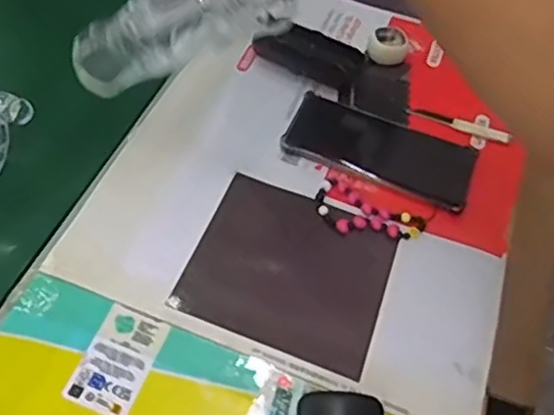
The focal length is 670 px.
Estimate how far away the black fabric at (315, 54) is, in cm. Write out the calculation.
Opposite edges: (256, 34), (357, 78)
Real size across the line of sight ≈ 11.1 cm
Apparent size = sqrt((357 - 256)^2 + (78 - 34)^2) = 110 px
Distance = focal length * real size / apparent size = 670 * 11.1 / 110 = 67.6 cm
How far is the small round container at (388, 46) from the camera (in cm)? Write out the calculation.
Opposite edges: (366, 47), (409, 47)
Real size across the line of sight ≈ 4.5 cm
Apparent size = 409 - 366 = 43 px
Distance = focal length * real size / apparent size = 670 * 4.5 / 43 = 70.1 cm
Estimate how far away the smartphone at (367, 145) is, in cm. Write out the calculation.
Opposite edges: (291, 119), (471, 182)
Real size across the line of sight ≈ 17.0 cm
Apparent size = sqrt((471 - 291)^2 + (182 - 119)^2) = 191 px
Distance = focal length * real size / apparent size = 670 * 17.0 / 191 = 59.6 cm
